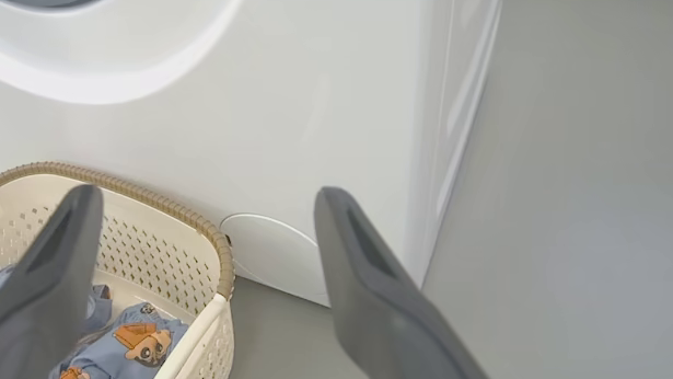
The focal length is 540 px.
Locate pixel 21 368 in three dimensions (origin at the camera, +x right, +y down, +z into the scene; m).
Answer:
(-0.039, 0.023, 0.062)

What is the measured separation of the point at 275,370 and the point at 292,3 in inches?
13.03

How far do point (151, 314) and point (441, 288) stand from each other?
27.0 centimetres

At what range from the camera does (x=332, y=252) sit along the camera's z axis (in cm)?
9.8

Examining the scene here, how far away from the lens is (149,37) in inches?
14.22

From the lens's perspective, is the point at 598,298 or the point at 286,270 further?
the point at 598,298

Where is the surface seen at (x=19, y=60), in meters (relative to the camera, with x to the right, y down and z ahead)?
(-0.281, -0.116, 0.428)

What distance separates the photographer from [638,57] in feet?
2.597

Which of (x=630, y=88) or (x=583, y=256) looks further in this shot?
(x=630, y=88)

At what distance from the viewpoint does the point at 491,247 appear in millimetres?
585

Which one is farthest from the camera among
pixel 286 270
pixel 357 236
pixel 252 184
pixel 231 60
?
pixel 286 270

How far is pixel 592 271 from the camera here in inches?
22.30

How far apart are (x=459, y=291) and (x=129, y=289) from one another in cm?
32.0

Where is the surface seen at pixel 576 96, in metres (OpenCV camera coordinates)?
(0.280, -0.114, 0.740)

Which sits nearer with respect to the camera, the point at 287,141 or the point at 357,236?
the point at 357,236

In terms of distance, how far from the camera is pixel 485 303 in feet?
1.775

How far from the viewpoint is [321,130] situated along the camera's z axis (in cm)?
34.9

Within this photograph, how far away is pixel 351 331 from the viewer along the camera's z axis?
0.296ft

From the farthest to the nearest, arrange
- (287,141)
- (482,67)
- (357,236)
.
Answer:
(482,67)
(287,141)
(357,236)

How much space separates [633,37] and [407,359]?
0.864 m

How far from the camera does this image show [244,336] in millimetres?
510

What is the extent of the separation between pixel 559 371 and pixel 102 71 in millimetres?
441

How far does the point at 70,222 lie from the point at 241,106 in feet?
0.911
